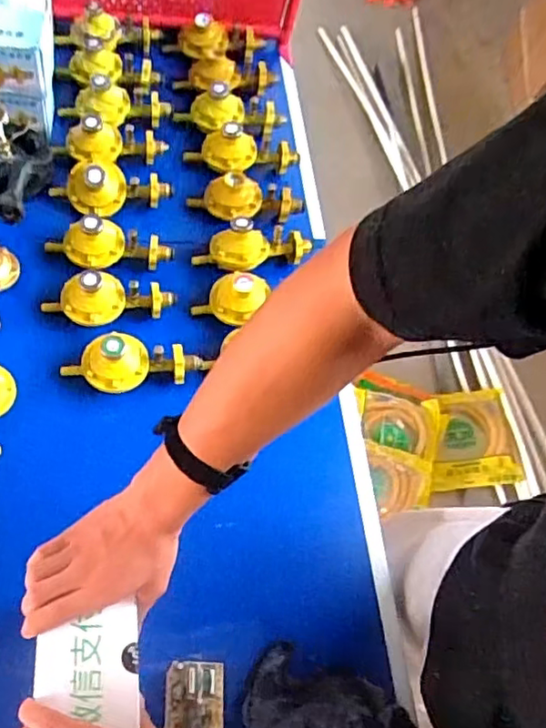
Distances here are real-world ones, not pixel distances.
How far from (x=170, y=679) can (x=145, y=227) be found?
60.1cm

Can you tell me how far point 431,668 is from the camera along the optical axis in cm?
57.9

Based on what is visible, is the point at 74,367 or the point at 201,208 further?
the point at 201,208

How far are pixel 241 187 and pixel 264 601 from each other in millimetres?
577

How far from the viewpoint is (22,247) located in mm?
799

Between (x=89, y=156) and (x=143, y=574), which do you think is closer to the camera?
(x=143, y=574)

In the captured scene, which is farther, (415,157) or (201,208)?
(415,157)

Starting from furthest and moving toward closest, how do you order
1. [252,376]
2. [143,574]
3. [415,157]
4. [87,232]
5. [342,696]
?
[415,157], [87,232], [342,696], [143,574], [252,376]

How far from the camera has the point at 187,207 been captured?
919 mm

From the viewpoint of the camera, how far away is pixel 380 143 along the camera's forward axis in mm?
2157

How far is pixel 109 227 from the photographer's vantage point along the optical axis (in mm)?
818

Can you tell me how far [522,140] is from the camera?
32.1 cm

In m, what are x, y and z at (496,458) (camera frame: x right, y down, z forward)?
(0.539, 0.260, 1.579)

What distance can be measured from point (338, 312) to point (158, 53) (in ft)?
2.84

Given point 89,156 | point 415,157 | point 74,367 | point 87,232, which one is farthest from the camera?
point 415,157

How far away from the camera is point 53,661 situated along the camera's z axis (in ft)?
1.47

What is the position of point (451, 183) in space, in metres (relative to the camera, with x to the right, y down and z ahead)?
(0.086, -0.086, 0.349)

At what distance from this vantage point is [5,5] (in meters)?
0.85

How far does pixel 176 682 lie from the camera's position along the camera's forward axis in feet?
1.81

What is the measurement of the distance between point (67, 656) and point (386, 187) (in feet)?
6.49

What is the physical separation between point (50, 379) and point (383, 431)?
38.18 inches

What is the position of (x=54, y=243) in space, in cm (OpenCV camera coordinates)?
(-30.6, -15.6, 81.2)

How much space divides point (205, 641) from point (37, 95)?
0.77 meters
